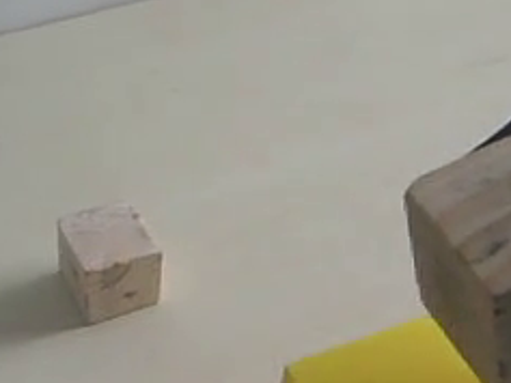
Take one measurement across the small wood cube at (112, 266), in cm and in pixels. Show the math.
Real span: about 5.3 cm
Opposite edges: (94, 209), (127, 312)
Span in pixels = sqrt((127 - 94)^2 + (312 - 209)^2) = 108 px
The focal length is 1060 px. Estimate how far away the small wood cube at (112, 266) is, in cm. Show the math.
Distance from the camera = focal length * real span / span in pixels = 1060 * 5.3 / 108 = 52.0 cm
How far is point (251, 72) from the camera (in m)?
0.662
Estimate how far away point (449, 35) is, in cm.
71.1
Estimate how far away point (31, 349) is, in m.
0.516
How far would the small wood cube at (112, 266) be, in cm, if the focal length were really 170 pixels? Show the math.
Distance from the camera = focal length * real span / span in pixels = 170 * 5.3 / 108 = 8.3 cm
